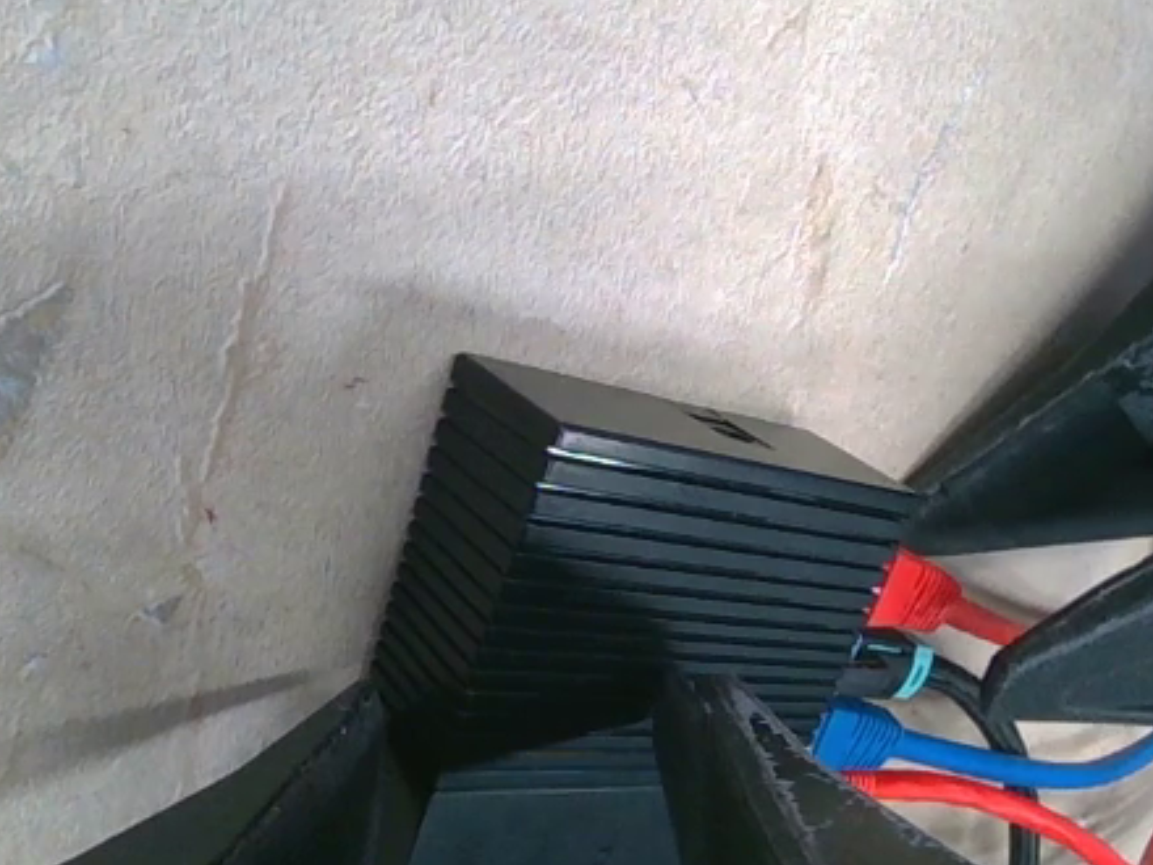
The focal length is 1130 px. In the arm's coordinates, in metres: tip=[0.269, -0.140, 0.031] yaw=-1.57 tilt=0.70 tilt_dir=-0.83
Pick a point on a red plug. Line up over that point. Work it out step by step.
Red plug: at (926, 601)
Spot straight below the gripper: (546, 692)
Gap right in the image ≈ 0.081 m
Gap up in the image ≈ -0.012 m (measured in the arm's xy plane; from this camera angle, the point appears above the landing spot)
Image right, in the arm's axes = (cos(yaw), sin(yaw)) = (cos(-1.57), sin(-1.57)) = (0.001, -1.000)
Image up, in the arm's axes = (-sin(yaw), cos(yaw)) = (1.000, 0.001)
Move = gap right * image right + gap up * image up = 0.081 * (0.001, -1.000) + (-0.012) * (1.000, 0.001) = (-0.012, -0.081) m
New position = tip + move = (0.269, -0.140) + (-0.012, -0.081) = (0.257, -0.221) m
Length of the move = sqrt((-0.012)^2 + (-0.081)^2) = 0.082 m
Lined up to begin with (within 0.02 m)? 0.082 >= 0.02, so no
